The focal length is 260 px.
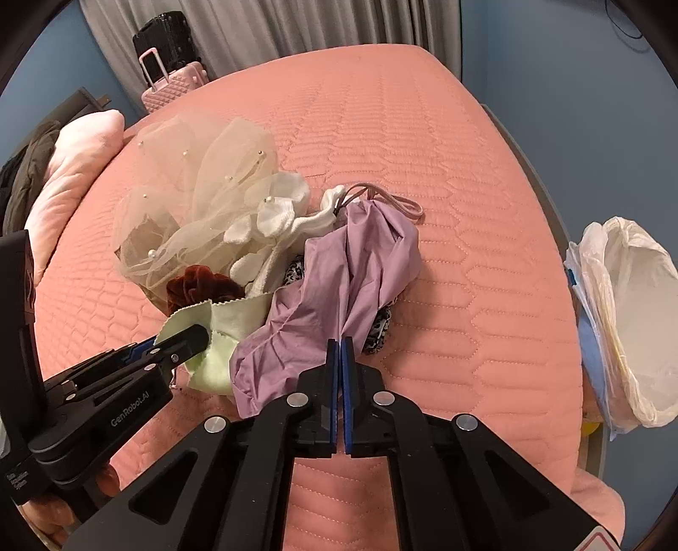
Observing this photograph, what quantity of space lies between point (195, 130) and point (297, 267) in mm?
121

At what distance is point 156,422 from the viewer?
164mm

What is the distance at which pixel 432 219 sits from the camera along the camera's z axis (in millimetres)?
217

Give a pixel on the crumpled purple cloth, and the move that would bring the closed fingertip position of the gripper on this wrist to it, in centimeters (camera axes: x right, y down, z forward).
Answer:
(339, 280), offset (-0.1, -3.9, 0.2)

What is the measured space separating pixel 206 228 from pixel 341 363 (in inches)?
4.29

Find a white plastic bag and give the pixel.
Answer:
[627, 322]

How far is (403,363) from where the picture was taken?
163mm

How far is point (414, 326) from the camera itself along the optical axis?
0.17 m

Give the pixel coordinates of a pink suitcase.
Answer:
(170, 85)

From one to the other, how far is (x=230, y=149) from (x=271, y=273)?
0.09 meters

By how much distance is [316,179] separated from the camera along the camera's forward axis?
271mm

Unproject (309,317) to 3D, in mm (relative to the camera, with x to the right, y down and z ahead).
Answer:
(-15, 15, 124)

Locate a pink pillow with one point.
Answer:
(76, 170)

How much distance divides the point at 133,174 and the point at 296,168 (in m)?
0.51

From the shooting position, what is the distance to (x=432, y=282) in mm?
188

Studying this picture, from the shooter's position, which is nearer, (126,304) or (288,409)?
(288,409)

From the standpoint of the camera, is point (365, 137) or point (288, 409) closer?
point (288, 409)

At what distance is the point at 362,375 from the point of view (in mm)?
94

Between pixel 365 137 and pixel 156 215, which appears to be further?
pixel 365 137

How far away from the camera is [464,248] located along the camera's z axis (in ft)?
0.65

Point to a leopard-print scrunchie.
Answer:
[377,331]

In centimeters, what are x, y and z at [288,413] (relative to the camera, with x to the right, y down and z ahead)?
(-1.5, 3.8, 7.1)
